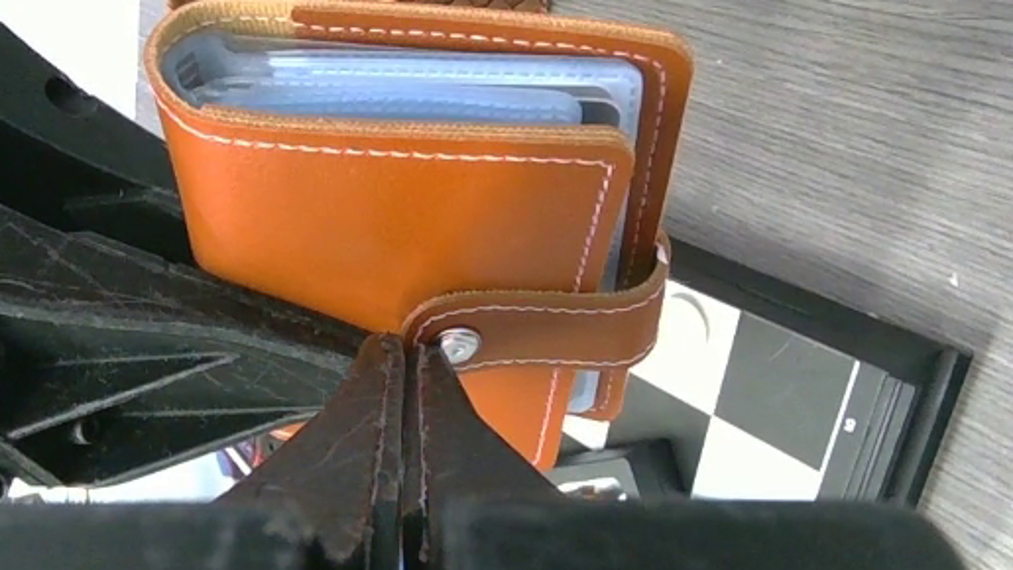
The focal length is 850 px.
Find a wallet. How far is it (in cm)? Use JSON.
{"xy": [421, 148], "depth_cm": 11.9}
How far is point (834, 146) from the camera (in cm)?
25.7
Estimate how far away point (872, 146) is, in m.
0.248
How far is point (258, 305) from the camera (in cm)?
15.1
